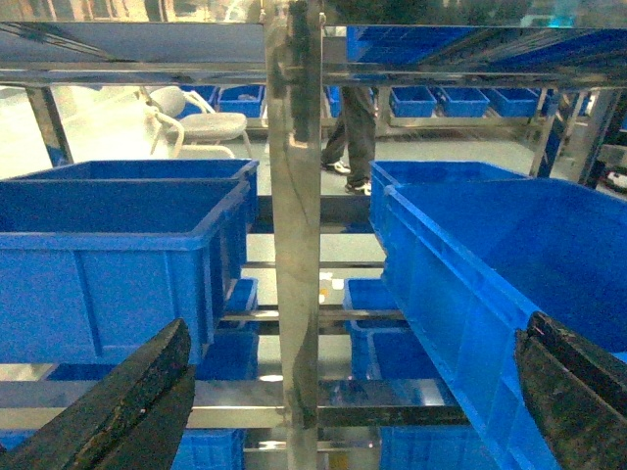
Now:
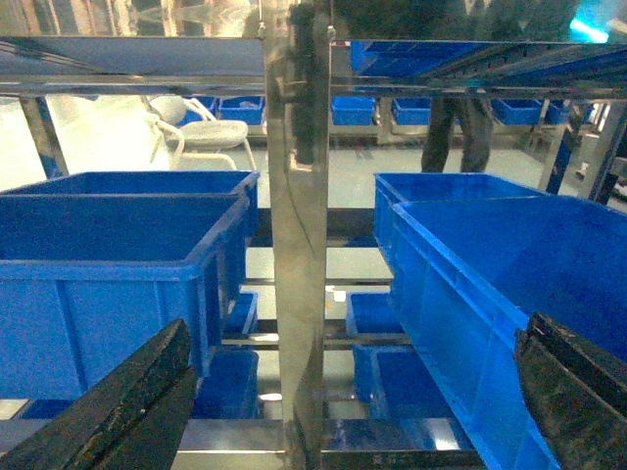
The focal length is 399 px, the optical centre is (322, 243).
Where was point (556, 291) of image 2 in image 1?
[542, 269]
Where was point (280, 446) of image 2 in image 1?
[280, 402]
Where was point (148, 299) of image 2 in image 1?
[158, 268]
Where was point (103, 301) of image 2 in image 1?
[116, 270]
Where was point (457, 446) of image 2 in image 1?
[442, 403]
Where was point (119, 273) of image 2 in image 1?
[131, 244]
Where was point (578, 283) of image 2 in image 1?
[562, 261]
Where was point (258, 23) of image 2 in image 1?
[259, 10]
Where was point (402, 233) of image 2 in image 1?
[394, 212]
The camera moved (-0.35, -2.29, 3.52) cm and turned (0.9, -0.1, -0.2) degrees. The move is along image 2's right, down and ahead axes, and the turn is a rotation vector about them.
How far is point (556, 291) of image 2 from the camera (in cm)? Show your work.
In image 1: (542, 269)
Lens distortion: small
With the camera's turn undone = (542, 269) rotated by (-0.9, 0.1, 0.2) degrees = (543, 276)
Disparity in y = 276 − 291 = -15 px
Pixels from centre = 276 − 243 = 33 px
Depth = (focal length × move down − pixels from centre × move ahead) ÷ disparity = (399 × (-2.29) − 33 × 3.52) ÷ (-15) = (-913.71 − 116.16) ÷ (-15) = -1029.87 ÷ (-15) = 68.7 cm
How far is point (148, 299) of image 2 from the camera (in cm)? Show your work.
In image 1: (158, 268)
Lens distortion: small
With the camera's turn undone = (158, 268) rotated by (-0.9, 0.1, 0.2) degrees = (159, 274)
Disparity in y = 274 − 299 = -25 px
Pixels from centre = 274 − 243 = 31 px
Depth = (focal length × move down − pixels from centre × move ahead) ÷ disparity = (399 × (-2.29) − 31 × 3.52) ÷ (-25) = (-913.71 − 109.12) ÷ (-25) = -1022.83 ÷ (-25) = 40.9 cm
